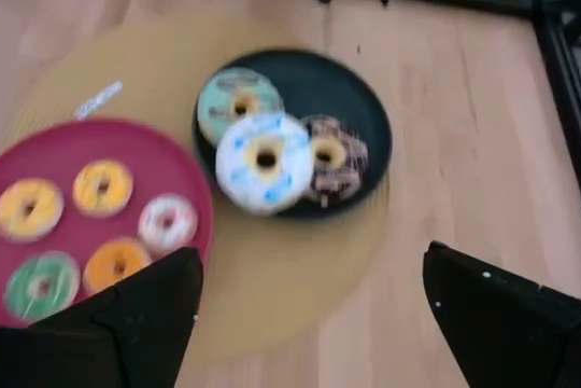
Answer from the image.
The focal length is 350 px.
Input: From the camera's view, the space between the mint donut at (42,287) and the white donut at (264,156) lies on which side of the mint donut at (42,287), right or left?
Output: right
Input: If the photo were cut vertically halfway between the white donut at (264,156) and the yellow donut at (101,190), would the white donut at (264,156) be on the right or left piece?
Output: right
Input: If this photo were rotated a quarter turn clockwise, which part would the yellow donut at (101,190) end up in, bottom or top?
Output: top
